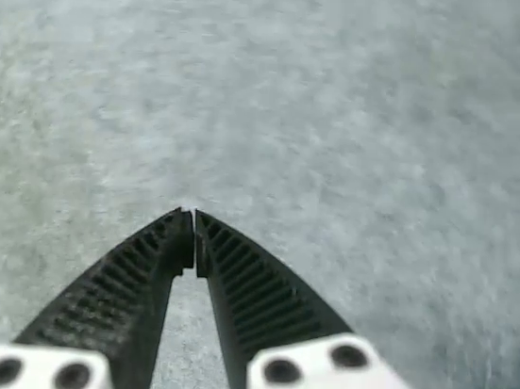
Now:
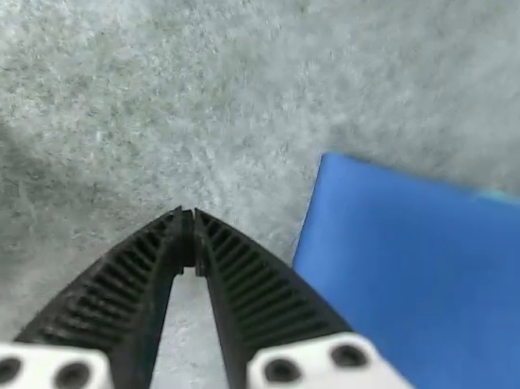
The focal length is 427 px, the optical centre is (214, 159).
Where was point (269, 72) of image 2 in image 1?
out of view
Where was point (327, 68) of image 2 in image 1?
out of view
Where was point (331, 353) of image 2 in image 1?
on the gripper
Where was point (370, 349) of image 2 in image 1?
on the gripper
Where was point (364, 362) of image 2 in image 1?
on the gripper
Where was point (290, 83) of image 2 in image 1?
out of view
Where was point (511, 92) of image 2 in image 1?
out of view
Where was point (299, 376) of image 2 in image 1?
on the gripper
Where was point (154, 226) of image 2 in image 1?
on the gripper
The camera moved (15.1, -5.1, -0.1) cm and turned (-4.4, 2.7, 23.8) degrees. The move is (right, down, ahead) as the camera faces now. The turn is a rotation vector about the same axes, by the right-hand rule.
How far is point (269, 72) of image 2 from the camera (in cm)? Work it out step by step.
Match in image 1: out of view, so can't triangulate
Depth ≈ 23.1 cm
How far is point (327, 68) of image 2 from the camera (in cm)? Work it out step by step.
Match in image 1: out of view, so can't triangulate
Depth ≈ 22.9 cm
